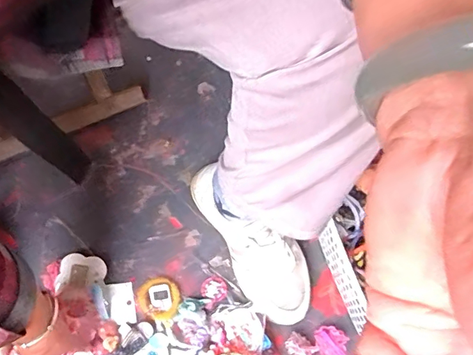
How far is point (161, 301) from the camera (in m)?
0.602
